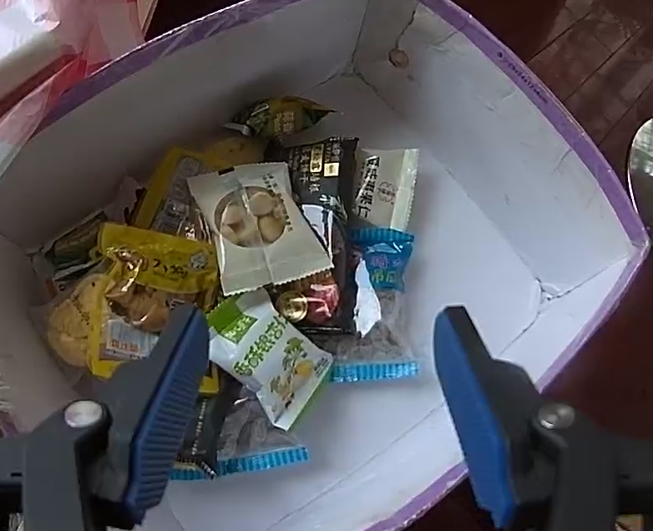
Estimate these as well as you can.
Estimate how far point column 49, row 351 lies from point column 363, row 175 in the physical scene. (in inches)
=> 9.0 inches.
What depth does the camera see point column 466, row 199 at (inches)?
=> 14.2 inches.
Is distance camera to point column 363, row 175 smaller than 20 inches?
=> Yes.
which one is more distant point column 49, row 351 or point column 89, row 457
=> Point column 49, row 351.
